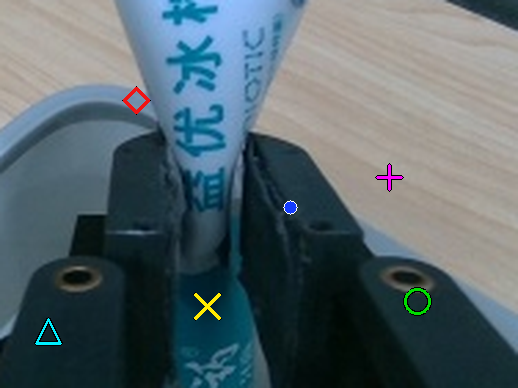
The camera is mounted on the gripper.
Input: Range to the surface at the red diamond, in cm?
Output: 14.5
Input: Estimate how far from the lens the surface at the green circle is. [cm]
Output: 7.1
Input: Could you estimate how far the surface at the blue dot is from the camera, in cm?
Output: 8.4
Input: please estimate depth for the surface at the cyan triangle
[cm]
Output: 6.0
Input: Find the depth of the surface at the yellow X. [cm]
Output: 10.2
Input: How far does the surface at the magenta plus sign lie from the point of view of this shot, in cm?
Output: 28.2
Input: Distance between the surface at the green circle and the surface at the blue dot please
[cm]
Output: 2.1
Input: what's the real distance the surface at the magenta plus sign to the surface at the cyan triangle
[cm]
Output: 23.7
